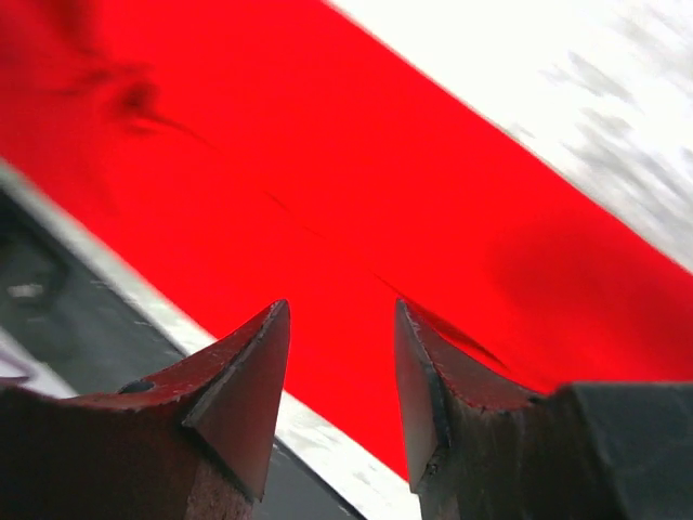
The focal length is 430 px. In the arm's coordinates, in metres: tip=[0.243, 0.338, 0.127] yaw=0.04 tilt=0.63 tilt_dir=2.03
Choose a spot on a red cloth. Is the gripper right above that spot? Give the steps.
Red cloth: at (258, 156)
Where the gripper would land: (401, 235)
Offset right in the picture ≈ -0.087 m
Offset up in the picture ≈ 0.044 m
Picture right, in the arm's axes = (cos(yaw), sin(yaw)) = (cos(0.04), sin(0.04)) = (0.999, 0.040)
Picture up, in the arm's axes = (-sin(yaw), cos(yaw)) = (-0.040, 0.999)
Move = offset right × picture right + offset up × picture up = -0.087 × (0.999, 0.040) + 0.044 × (-0.040, 0.999) = (-0.089, 0.040) m
New position = tip + move = (0.243, 0.338) + (-0.089, 0.040) = (0.154, 0.378) m
Distance to move = √((-0.089)² + 0.040²) = 0.098 m
Lined up (within 0.02 m)? 0.098 ≥ 0.02, so no
